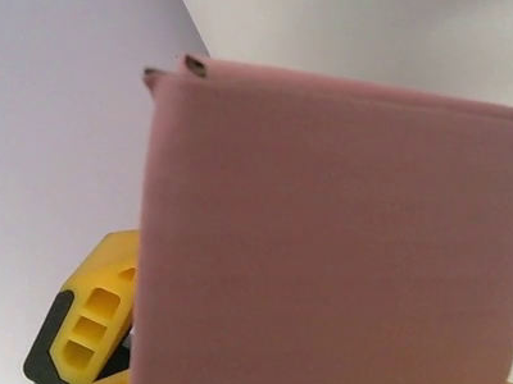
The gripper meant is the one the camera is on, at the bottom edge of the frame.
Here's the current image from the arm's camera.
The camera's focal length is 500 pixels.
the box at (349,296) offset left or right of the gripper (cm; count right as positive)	+0.7
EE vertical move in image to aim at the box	up
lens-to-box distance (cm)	5.4
